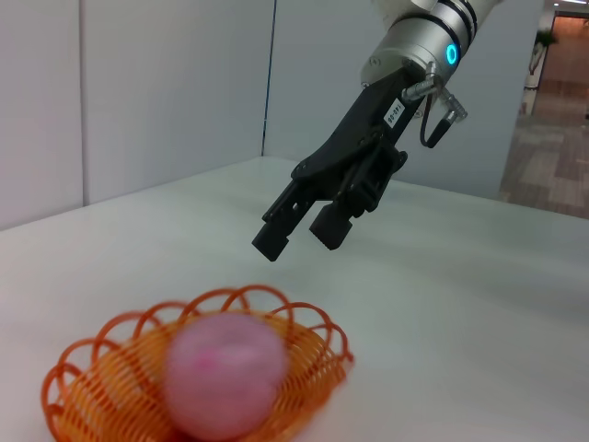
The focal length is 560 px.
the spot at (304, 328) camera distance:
0.33 meters.
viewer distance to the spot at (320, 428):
0.29 meters.
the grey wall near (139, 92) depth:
0.60 meters.
